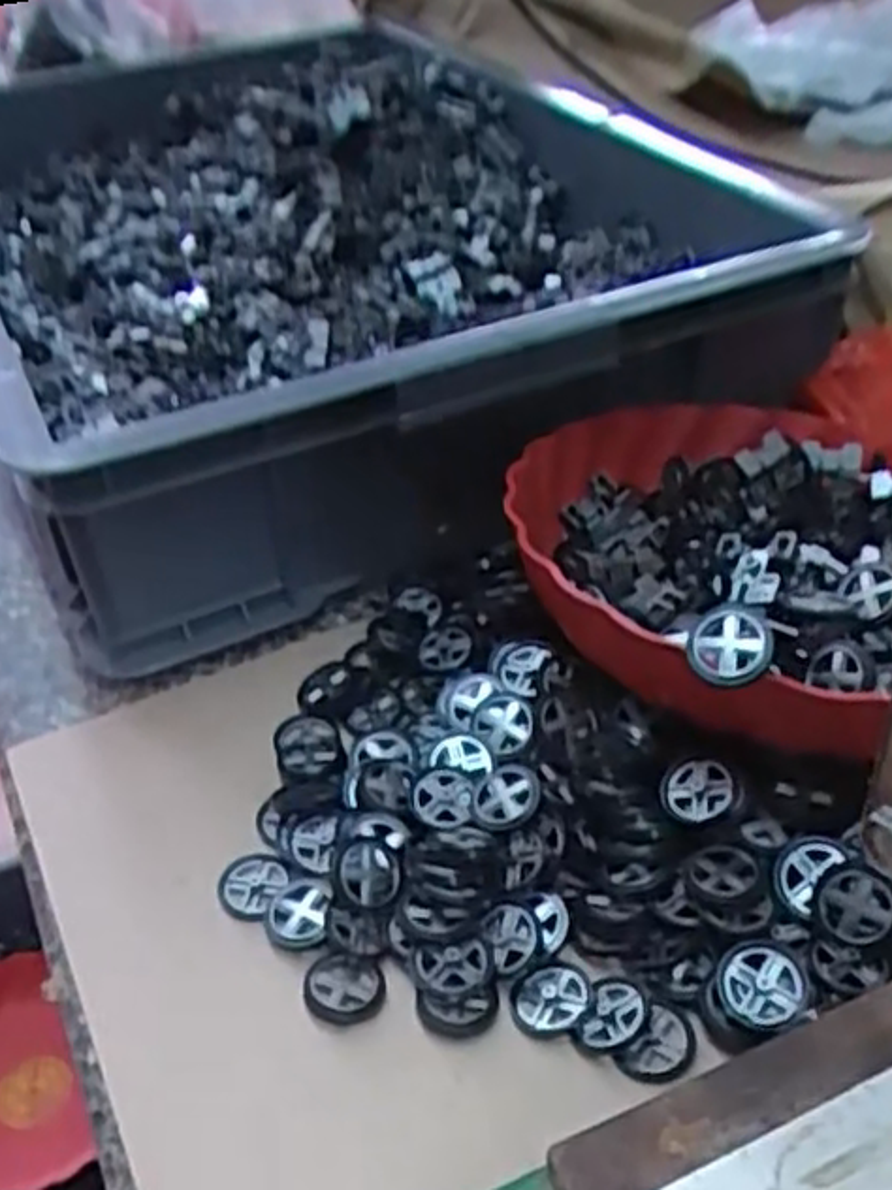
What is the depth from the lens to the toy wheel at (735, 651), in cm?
38.0
